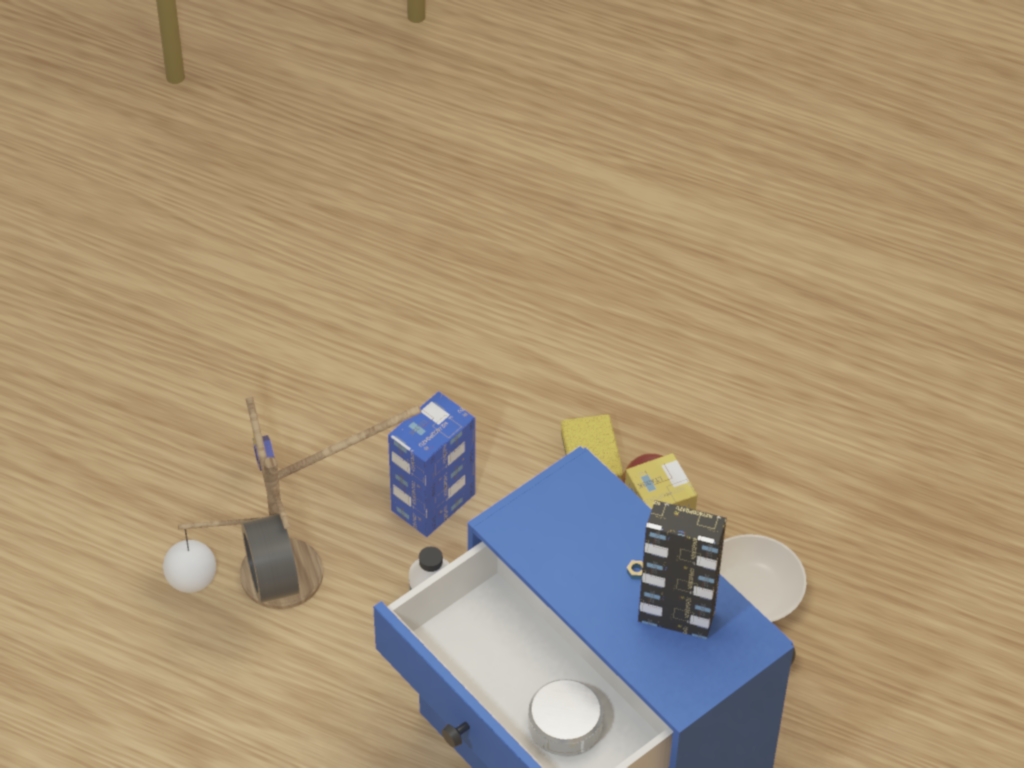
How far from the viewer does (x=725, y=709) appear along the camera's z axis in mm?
3019

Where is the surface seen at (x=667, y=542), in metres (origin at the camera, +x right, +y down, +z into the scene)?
(0.168, 0.171, 2.920)

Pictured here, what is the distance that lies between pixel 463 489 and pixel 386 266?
42.8 cm

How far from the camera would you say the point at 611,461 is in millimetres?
3564

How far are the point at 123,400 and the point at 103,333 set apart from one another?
122 mm

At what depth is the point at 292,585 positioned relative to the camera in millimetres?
3251

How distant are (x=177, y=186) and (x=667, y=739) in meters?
1.296

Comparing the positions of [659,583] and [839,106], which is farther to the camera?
[839,106]

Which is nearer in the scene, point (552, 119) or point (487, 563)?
point (487, 563)

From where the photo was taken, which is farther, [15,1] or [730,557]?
[15,1]

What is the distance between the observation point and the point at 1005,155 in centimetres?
394.4

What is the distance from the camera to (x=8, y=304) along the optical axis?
3.753 m

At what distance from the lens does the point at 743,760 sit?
124.59 inches

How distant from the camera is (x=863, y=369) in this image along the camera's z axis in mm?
3696

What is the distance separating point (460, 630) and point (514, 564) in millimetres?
122

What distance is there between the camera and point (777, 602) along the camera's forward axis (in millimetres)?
3455

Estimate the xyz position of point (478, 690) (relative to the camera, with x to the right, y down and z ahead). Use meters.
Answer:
(-0.039, 0.354, 3.118)
